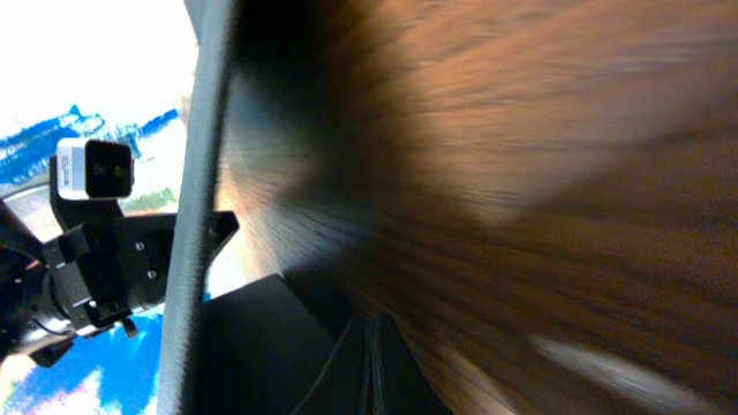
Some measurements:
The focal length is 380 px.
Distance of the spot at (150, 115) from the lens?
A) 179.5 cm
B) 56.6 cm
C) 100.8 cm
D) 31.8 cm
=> C
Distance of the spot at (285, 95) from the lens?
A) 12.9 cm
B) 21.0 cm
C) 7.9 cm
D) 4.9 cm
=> A
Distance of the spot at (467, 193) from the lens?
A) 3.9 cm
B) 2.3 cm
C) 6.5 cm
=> C
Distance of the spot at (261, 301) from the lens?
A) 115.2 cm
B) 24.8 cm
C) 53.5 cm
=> B
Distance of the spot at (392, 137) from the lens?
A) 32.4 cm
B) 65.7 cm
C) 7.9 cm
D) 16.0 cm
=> C
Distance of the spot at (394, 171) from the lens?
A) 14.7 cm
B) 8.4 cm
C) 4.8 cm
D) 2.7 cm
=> B
